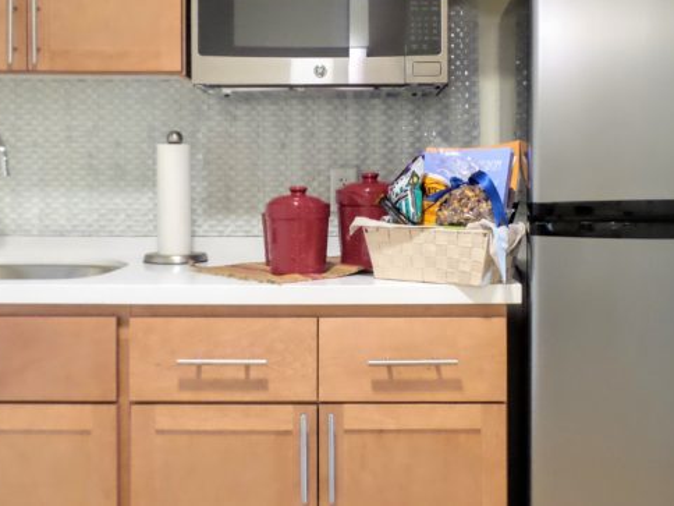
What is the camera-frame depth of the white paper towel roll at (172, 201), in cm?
166.6
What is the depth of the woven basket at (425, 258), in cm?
128.9
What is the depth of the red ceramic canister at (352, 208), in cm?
150.1
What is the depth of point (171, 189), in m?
1.661
